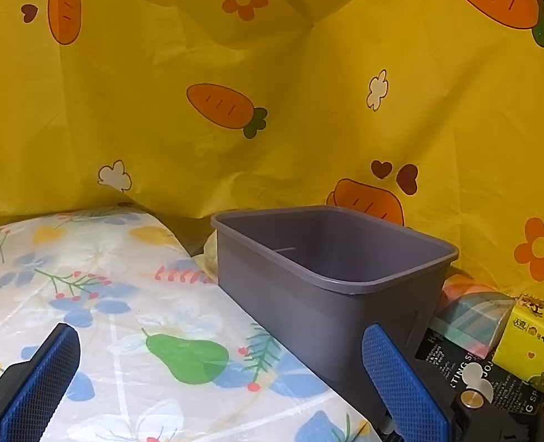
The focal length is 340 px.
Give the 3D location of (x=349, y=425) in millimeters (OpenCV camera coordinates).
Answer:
(63, 149, 218)

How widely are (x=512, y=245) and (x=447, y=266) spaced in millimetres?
154

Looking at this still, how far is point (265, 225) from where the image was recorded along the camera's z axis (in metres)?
0.460

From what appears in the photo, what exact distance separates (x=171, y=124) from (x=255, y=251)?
15.71 inches

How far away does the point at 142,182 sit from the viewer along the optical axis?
0.570 metres

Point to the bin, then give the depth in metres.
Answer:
(333, 291), 0.253 metres

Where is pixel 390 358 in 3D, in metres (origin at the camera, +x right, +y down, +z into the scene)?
(0.037, 0.040, 0.093)

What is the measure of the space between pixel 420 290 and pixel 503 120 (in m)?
0.268

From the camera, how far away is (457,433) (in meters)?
0.061

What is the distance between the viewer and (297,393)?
0.249 m

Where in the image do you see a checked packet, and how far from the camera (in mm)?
[471,314], 390 mm

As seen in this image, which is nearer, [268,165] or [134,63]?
[134,63]

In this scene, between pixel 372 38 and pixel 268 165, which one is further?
pixel 268 165

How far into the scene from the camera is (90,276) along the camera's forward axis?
15.26 inches

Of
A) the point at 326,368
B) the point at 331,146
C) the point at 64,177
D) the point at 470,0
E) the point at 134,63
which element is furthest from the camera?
the point at 331,146

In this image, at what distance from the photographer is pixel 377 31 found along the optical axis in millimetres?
499

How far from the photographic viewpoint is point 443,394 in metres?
0.073

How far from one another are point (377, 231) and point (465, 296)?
0.514 ft

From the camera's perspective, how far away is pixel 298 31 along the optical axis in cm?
61.4
